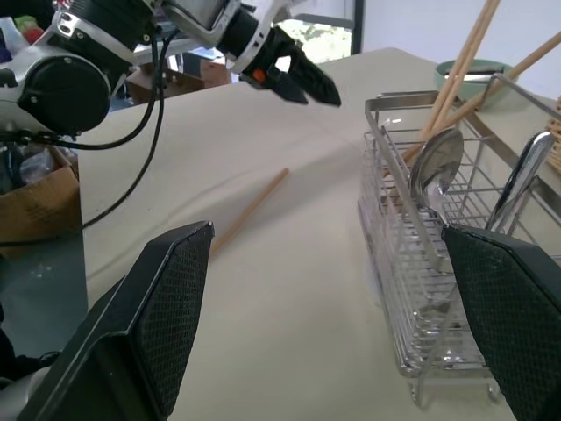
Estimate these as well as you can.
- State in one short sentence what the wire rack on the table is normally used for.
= It is normally used for holding or drying utensils and dishes.
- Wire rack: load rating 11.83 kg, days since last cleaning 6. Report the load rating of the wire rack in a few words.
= 11.83 kg
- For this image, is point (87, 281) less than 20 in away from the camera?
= yes
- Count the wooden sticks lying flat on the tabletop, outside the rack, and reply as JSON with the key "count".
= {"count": 1}
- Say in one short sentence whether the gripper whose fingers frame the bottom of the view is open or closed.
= The gripper is open.
